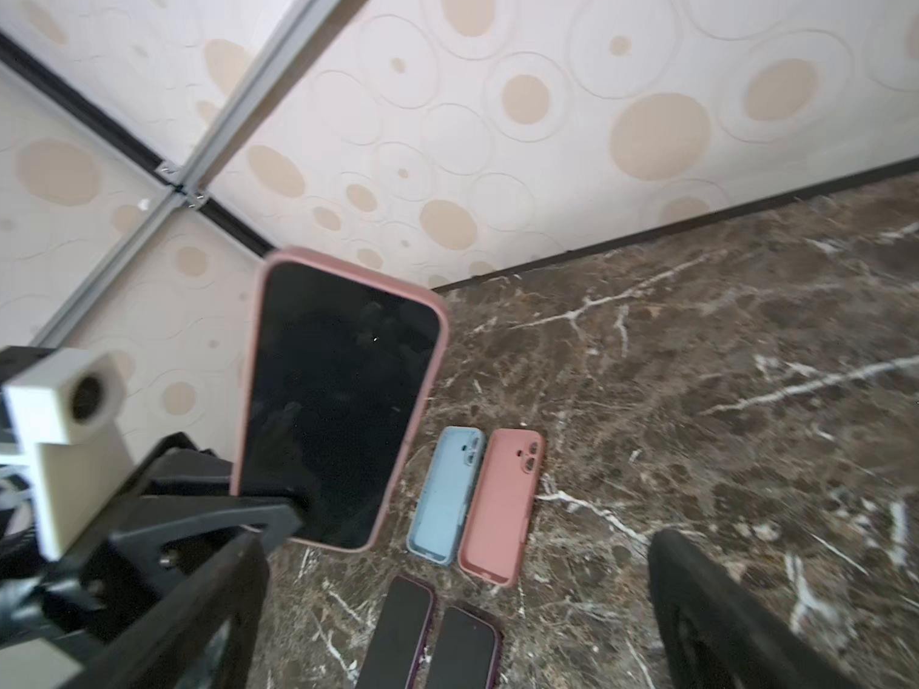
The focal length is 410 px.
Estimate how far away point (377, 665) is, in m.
0.44
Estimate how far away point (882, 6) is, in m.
0.33
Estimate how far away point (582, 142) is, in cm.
50.1
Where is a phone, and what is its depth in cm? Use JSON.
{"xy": [335, 403], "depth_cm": 17.3}
